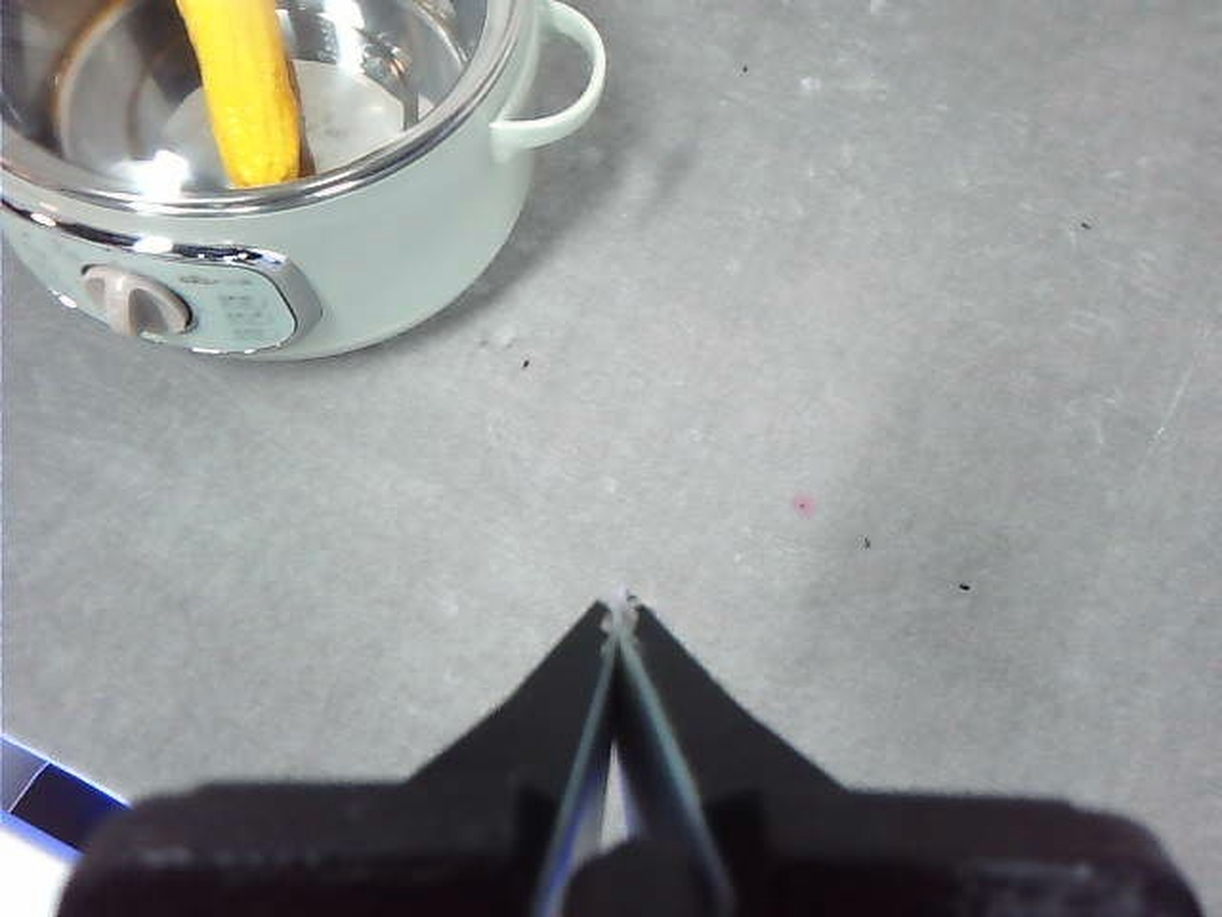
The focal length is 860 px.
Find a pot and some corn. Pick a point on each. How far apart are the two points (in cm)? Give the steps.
Pot: pixel (365, 251), depth ≈ 34.6 cm
Corn: pixel (245, 98), depth ≈ 35.5 cm
Gap across the image ≈ 8.3 cm
Depth gap = 35.5 - 34.6 = 0.9 cm
Total distance = √(gap across the image² + depth gap²) = √(8.3² + 0.9²) = 8.3 cm
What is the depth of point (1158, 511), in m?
0.463
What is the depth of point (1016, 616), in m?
0.433
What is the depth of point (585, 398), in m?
0.441
